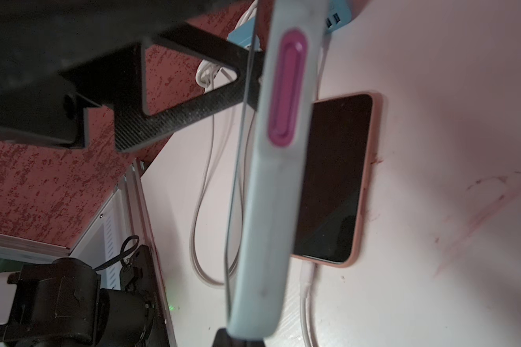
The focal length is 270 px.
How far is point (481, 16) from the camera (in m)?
0.209
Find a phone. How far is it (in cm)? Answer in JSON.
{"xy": [338, 156], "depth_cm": 23.8}
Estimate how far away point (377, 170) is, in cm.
22.3
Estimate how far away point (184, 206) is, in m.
0.393
